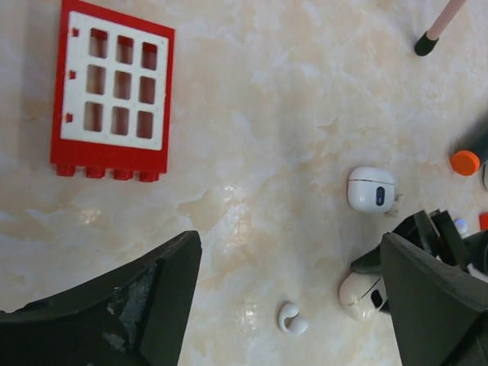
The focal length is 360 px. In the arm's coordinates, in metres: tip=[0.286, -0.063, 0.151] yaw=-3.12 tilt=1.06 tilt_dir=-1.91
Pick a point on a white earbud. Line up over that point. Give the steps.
White earbud: pixel (292, 323)
Going straight down, the gripper lands at: (190, 235)
Gap right in the picture ≈ 0.090 m
Gap up in the picture ≈ -0.076 m
Picture right, in the arm's axes = (cos(yaw), sin(yaw)) = (cos(-3.12), sin(-3.12)) = (-1.000, -0.022)
Picture up, in the arm's axes = (-sin(yaw), cos(yaw)) = (0.022, -1.000)
Move = gap right * picture right + gap up * picture up = 0.090 * (-1.000, -0.022) + (-0.076) * (0.022, -1.000) = (-0.092, 0.074) m
New position = tip + move = (0.286, -0.063) + (-0.092, 0.074) = (0.194, 0.011) m
Distance to move = sqrt((-0.092)^2 + 0.074^2) = 0.118 m
Lined up already (within 0.02 m)? 0.118 >= 0.02, so no
